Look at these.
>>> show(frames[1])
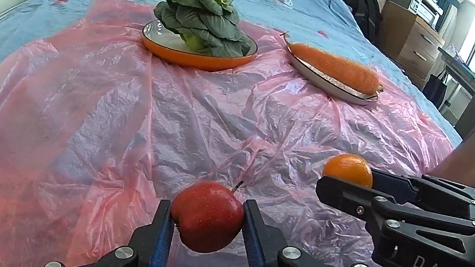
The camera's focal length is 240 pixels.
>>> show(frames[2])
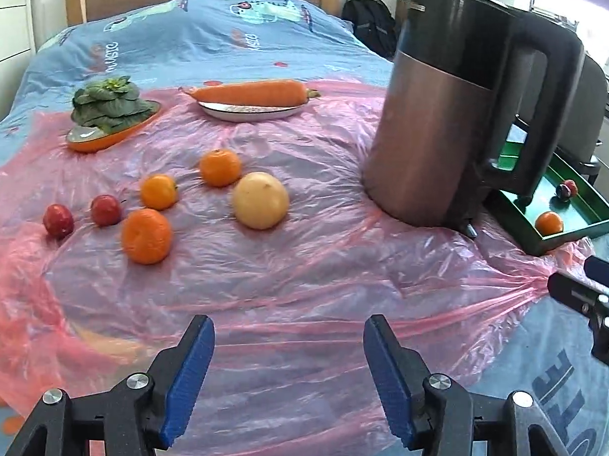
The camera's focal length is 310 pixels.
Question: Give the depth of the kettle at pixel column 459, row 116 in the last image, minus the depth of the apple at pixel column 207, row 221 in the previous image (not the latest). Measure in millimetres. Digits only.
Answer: 113

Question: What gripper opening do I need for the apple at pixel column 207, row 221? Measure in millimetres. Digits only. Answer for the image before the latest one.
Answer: 32

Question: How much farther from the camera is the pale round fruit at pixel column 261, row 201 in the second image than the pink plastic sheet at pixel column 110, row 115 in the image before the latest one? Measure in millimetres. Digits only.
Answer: 70

